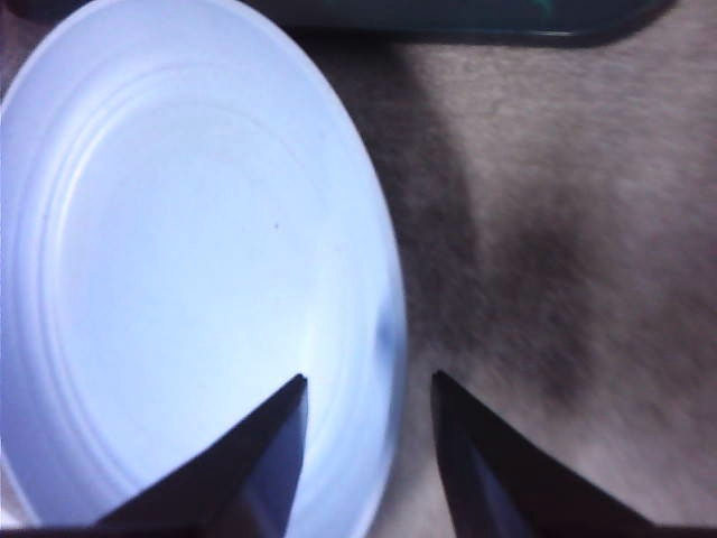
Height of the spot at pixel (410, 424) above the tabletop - 0.0 cm.
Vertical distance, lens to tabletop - 13.0 cm.
